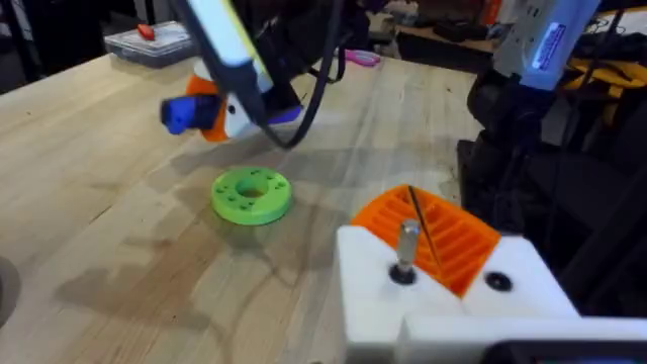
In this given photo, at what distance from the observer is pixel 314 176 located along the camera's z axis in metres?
0.48

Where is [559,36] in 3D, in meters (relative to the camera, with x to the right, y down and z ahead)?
(0.233, -0.145, 0.359)

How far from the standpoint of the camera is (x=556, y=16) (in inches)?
13.78

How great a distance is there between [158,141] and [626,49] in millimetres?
1607

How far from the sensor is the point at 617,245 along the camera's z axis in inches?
9.17

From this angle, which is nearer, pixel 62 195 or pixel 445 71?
pixel 62 195

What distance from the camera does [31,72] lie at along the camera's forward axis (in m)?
2.10

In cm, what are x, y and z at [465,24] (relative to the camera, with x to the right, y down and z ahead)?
(65.7, -72.9, 166.9)

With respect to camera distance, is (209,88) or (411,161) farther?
(411,161)

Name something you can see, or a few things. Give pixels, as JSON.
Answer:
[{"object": "metal screw", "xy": [405, 243]}]

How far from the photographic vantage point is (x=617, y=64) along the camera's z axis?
136.2cm

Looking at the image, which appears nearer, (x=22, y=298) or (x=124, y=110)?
(x=22, y=298)

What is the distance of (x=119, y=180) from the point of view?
0.43m

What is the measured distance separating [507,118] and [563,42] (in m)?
0.09

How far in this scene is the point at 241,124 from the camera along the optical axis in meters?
0.40

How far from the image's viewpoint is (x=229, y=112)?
1.306 ft

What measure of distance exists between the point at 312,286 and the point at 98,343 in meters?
0.17

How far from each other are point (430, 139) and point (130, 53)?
22.98 inches
